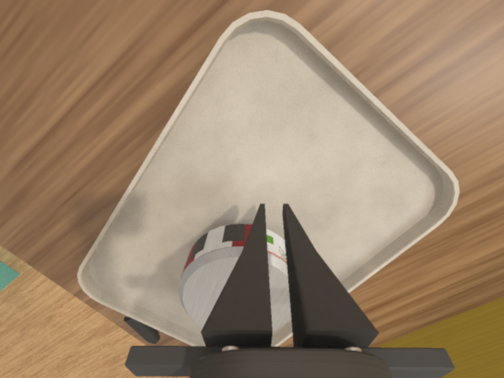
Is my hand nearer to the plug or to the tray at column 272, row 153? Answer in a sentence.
Given the plug and the tray, the closer one to the gripper is the tray.
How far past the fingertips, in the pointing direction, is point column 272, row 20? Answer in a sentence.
Depth-wise, along the approach, point column 272, row 20 lies in front of the fingers by 52 mm.
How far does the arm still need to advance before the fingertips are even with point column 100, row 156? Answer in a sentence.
Looking down the gripper's axis, the fingertips are behind point column 100, row 156 by 40 mm.
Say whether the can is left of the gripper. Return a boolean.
True
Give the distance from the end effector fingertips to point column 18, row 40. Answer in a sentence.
The distance separating point column 18, row 40 from the fingertips is 167 mm.
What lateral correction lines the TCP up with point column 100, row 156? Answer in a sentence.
Laterally, point column 100, row 156 lies away from the gripper tips by 113 mm left.
